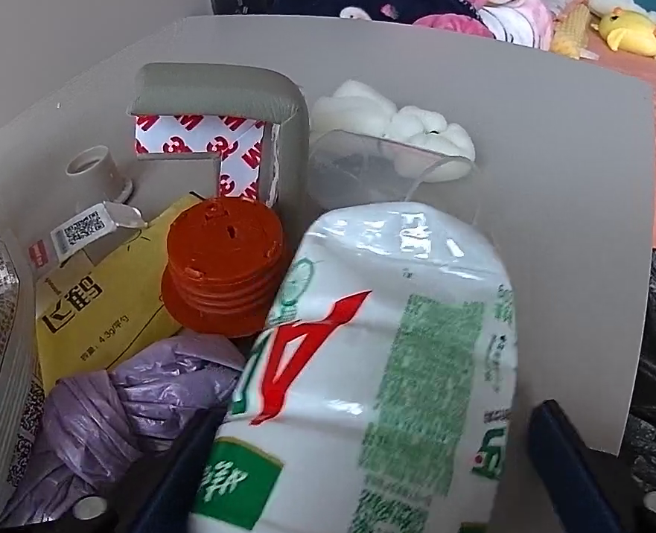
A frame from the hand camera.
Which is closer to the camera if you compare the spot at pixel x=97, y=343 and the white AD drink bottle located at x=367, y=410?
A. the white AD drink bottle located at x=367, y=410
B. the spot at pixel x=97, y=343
A
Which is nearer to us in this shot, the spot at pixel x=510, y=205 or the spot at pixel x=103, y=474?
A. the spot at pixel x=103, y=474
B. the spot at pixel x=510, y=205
A
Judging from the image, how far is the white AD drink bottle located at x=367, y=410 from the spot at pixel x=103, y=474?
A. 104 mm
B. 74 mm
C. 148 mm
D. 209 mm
B
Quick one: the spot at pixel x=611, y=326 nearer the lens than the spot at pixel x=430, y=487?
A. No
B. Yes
A
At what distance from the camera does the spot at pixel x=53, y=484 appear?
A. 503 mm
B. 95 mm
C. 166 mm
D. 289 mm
B
